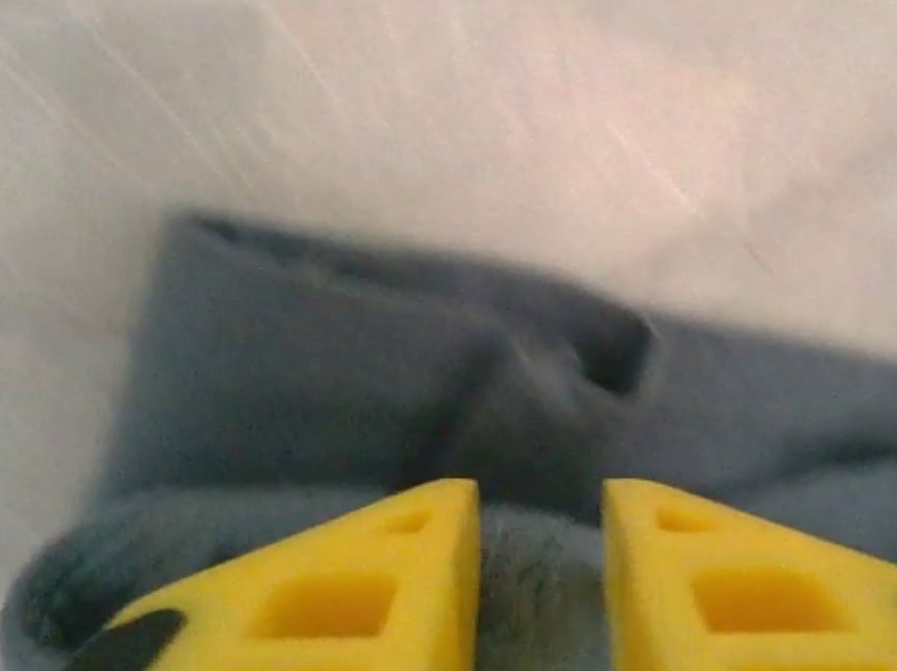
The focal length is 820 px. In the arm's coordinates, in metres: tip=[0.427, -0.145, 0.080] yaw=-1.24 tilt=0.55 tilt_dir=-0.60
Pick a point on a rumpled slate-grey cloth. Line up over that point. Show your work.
Rumpled slate-grey cloth: pixel (361, 338)
Where the gripper would land: (429, 410)
Gap right in the picture ≈ -0.010 m
Gap up in the picture ≈ 0.013 m
Picture right, in the arm's axes = (cos(yaw), sin(yaw)) = (cos(-1.24), sin(-1.24)) = (0.325, -0.946)
Picture up, in the arm's axes = (-sin(yaw), cos(yaw)) = (0.946, 0.325)
Move = gap right × picture right + gap up × picture up = -0.010 × (0.325, -0.946) + 0.013 × (0.946, 0.325) = (0.009, 0.014) m
New position = tip + move = (0.427, -0.145) + (0.009, 0.014) = (0.436, -0.131) m
Distance to move = √(0.009² + 0.014²) = 0.017 m
Lined up already (within 0.02 m)? 0.017 < 0.02, so yes
